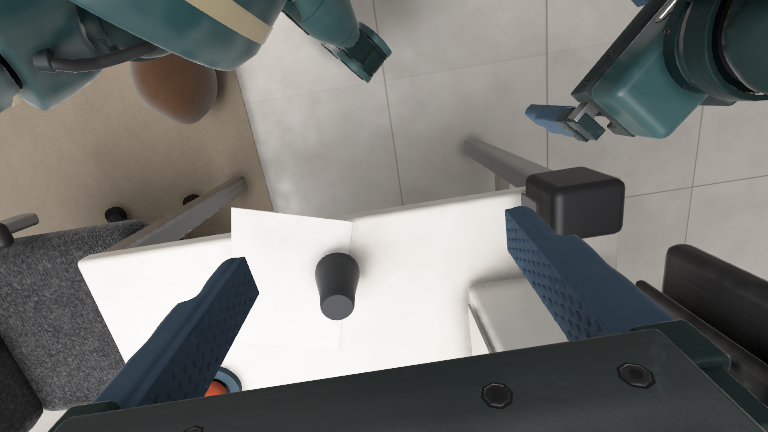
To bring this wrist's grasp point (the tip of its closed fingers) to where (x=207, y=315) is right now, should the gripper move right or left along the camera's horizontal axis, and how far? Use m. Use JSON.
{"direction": "left", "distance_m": 0.056}

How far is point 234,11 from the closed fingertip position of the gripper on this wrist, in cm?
14.2

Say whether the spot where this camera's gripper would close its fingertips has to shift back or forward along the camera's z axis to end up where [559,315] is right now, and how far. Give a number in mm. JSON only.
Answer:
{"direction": "back", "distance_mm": 47}

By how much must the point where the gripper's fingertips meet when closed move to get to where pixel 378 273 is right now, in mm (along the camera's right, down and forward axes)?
(-7, 96, 530)

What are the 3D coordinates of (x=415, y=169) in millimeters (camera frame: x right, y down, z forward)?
(126, -186, 1408)

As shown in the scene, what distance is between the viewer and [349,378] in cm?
6.3

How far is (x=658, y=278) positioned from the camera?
62.79 inches

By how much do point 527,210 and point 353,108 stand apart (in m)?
1.269

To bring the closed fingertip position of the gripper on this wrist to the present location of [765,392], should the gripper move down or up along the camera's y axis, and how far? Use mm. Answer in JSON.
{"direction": "down", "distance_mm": 114}

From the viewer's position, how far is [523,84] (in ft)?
4.312

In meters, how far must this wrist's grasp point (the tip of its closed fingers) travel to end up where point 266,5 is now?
0.154

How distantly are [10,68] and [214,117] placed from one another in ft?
4.210

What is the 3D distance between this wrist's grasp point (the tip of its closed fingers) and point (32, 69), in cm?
17.7

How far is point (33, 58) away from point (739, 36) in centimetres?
30.6

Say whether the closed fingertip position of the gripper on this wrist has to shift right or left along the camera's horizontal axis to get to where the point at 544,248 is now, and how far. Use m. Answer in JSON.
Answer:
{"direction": "right", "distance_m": 0.055}

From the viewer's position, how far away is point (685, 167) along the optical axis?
1.431 m

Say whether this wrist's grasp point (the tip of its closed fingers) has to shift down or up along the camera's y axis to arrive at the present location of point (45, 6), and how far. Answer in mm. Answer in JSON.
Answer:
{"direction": "up", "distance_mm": 105}

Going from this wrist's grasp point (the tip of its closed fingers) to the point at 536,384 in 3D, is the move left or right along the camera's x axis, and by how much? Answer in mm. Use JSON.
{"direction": "right", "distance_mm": 27}

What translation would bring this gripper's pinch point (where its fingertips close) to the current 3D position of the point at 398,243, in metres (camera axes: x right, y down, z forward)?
(0.031, 0.036, 0.511)

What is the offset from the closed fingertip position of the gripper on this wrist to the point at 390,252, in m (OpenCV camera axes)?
(0.016, 0.053, 0.516)
